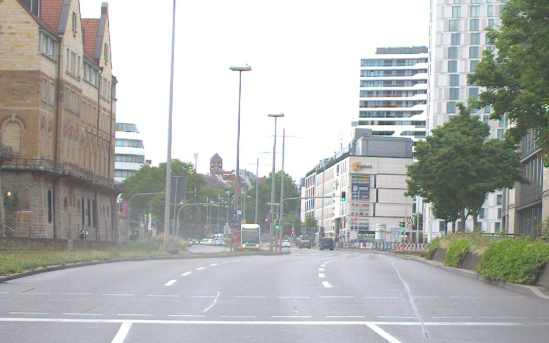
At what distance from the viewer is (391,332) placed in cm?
2039

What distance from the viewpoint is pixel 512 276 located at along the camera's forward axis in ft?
111

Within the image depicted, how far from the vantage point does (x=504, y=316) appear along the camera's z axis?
23.7m

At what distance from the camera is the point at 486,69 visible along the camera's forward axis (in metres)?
58.3

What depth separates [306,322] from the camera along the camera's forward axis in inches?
877

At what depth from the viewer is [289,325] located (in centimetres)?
2190
